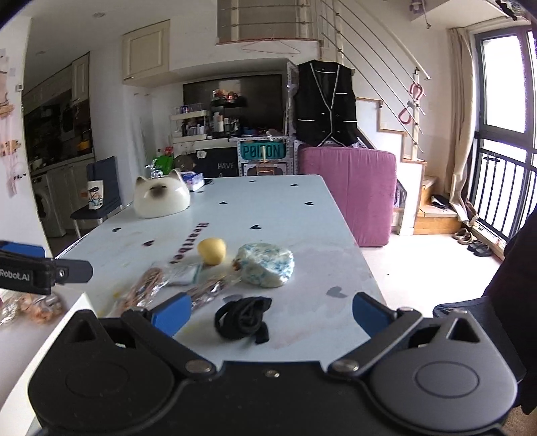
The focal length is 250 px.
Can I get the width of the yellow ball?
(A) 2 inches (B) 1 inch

(A)

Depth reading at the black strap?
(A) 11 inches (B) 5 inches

(A)

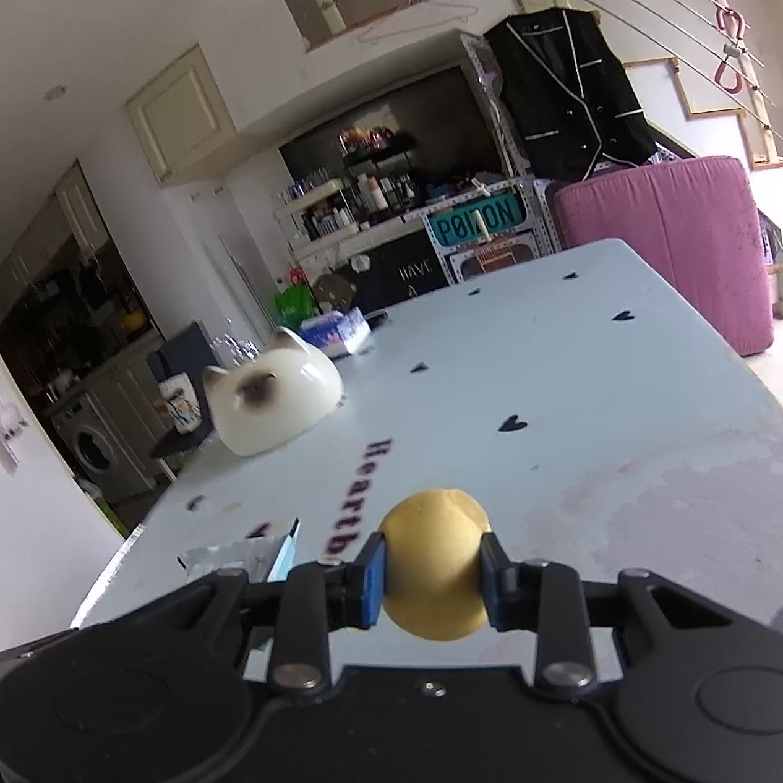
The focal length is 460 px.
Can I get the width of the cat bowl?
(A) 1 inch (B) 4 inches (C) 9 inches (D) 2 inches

(B)

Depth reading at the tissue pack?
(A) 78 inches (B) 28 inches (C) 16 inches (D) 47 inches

(B)

